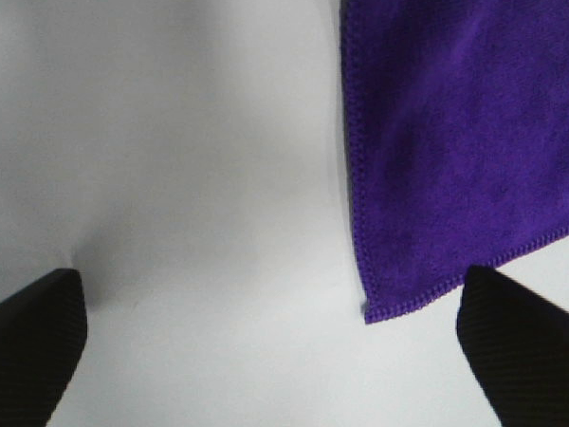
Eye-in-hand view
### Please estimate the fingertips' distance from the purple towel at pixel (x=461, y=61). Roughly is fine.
around 9 cm

